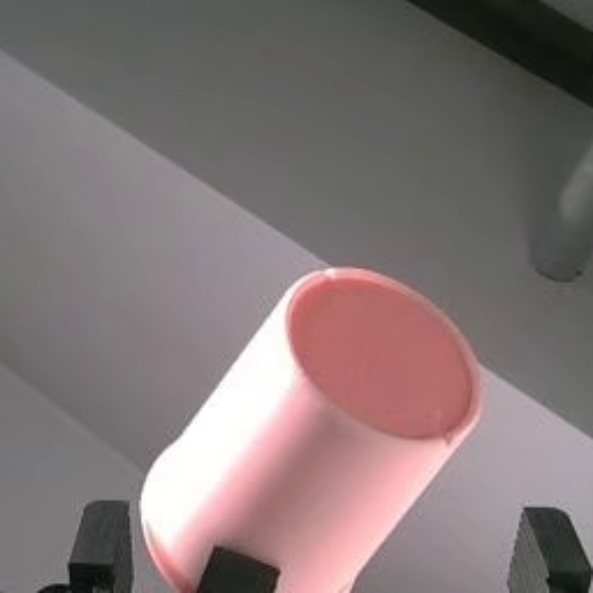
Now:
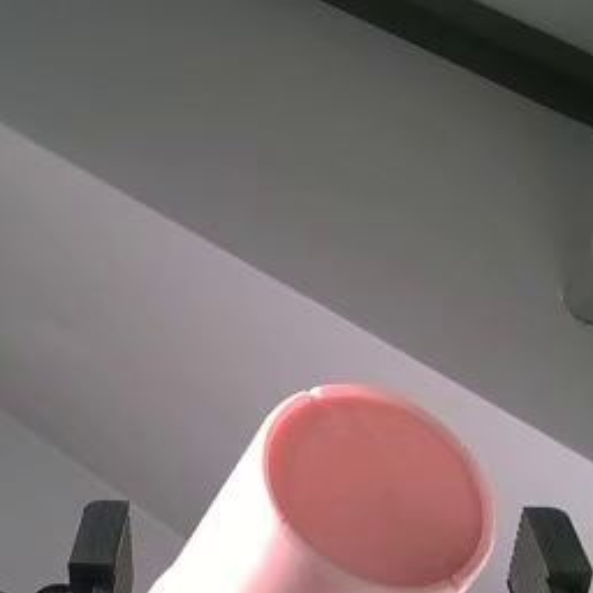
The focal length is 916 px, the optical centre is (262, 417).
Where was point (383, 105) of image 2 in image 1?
[365, 53]
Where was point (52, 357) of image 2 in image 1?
[19, 284]
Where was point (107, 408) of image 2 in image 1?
[73, 338]
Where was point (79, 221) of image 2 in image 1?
[59, 146]
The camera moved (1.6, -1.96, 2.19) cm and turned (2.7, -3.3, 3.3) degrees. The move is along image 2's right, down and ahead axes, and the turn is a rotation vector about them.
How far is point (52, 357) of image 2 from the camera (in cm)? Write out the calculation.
In image 1: (19, 284)
Lens distortion: small
Without the rotation = (19, 284) rotated by (-2.7, 3.3, -3.3) degrees = (70, 342)
Shift in x = 70 - 52 = 18 px
Pixels from centre = 70 - 262 = -192 px
Depth = (focal length · move right - pixels from centre · move ahead) / shift = (916 · 1.6 - (-192) · 2.19) / 18 = (1465.6 - (-420.48)) / 18 = 1886.08 / 18 = 104.8 cm
